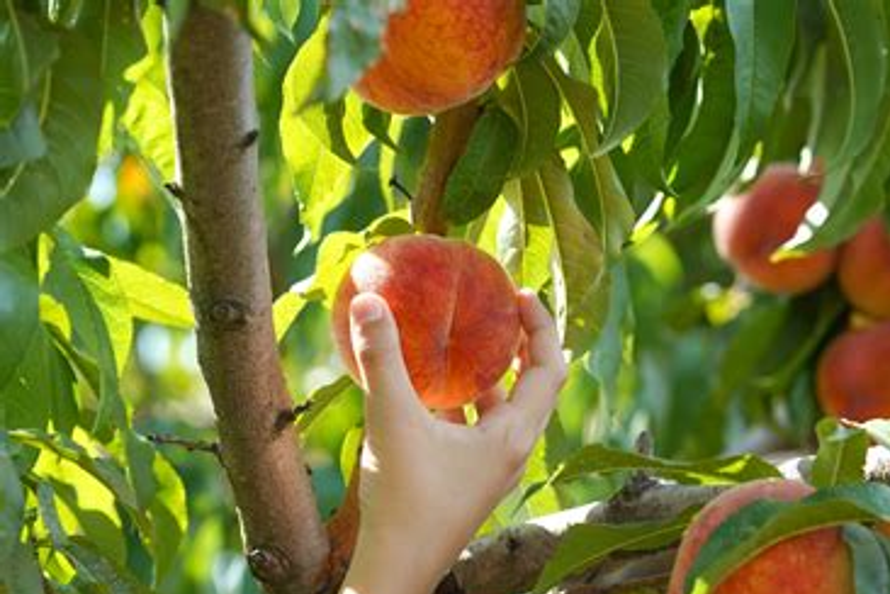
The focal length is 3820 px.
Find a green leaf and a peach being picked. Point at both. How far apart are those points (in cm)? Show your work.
Green leaf: at (784, 527), depth ≈ 135.1 cm
Peach being picked: at (438, 315), depth ≈ 140.1 cm
Difference across the image ≈ 14.5 cm
Depth difference = 140.1 - 135.1 = 5.0 cm
Distance = sqrt(difference across the image^2 + depth difference^2) = sqrt(14.5^2 + 5.0^2) = 15.3 cm
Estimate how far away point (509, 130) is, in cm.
143.3
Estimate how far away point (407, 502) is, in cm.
142.0
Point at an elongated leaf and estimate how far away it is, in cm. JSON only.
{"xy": [604, 546], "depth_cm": 142.9}
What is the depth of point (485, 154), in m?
1.429
